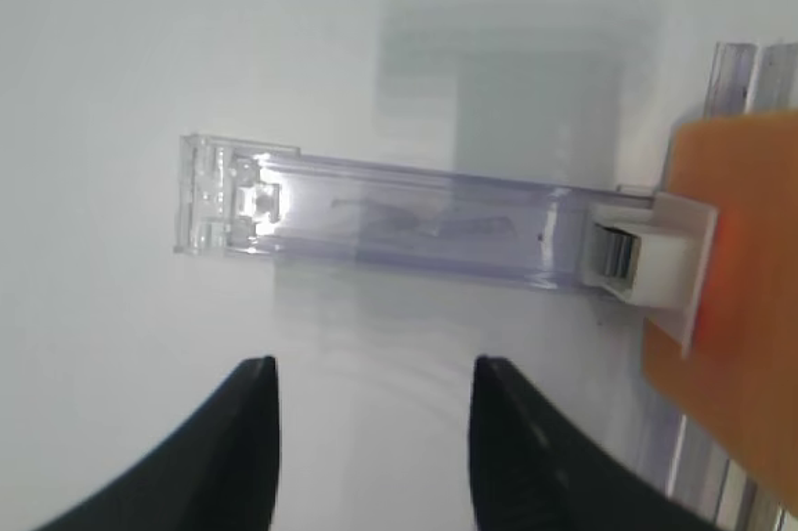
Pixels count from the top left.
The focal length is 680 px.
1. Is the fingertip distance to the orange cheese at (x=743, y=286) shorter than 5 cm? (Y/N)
N
